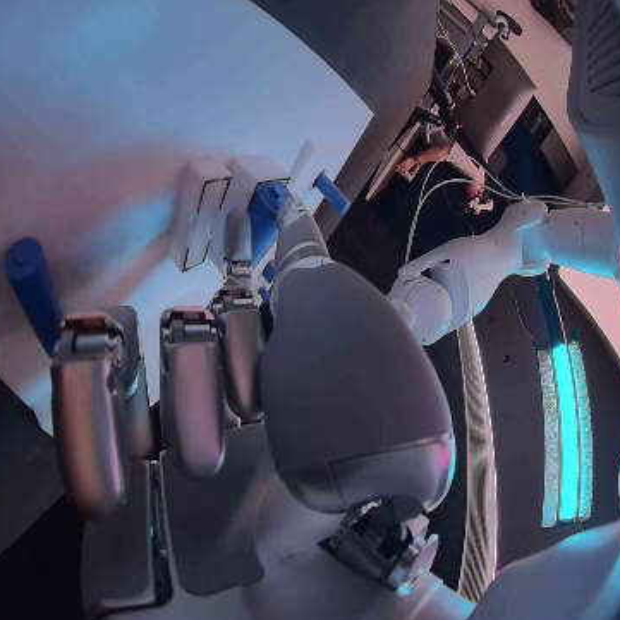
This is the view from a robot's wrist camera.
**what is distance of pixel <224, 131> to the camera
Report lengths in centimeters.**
Approx. 9.4 cm

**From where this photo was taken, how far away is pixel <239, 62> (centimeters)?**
Approx. 7.2 cm

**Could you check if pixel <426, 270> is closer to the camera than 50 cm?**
Yes

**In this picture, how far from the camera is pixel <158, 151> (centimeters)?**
Approx. 7.1 cm

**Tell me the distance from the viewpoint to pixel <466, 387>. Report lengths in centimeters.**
Approx. 237.4 cm

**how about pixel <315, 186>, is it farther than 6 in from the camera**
Yes

